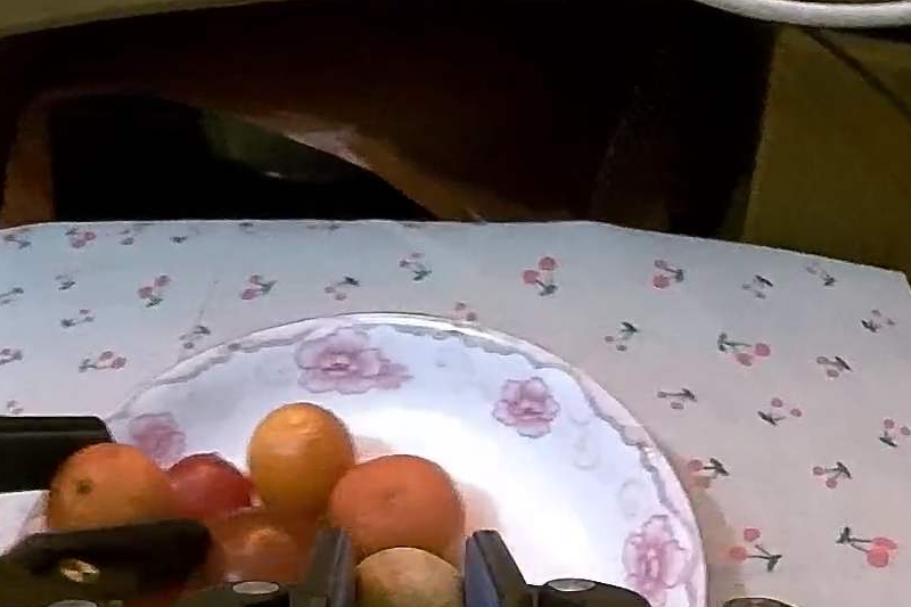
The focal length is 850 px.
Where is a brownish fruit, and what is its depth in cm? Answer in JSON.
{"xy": [391, 501], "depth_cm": 20.7}
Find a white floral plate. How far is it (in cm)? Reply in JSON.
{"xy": [555, 466], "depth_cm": 22.9}
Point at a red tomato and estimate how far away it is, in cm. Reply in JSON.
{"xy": [207, 486], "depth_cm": 21.7}
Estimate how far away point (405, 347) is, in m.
0.255
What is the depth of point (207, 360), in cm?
25.4
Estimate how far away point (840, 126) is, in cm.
27.3
